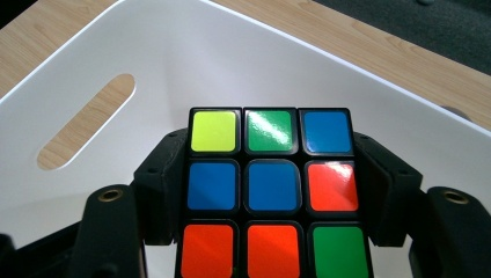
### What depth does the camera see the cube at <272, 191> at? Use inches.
I'd say 3.2 in.

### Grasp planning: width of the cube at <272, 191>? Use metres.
About 0.017 m.

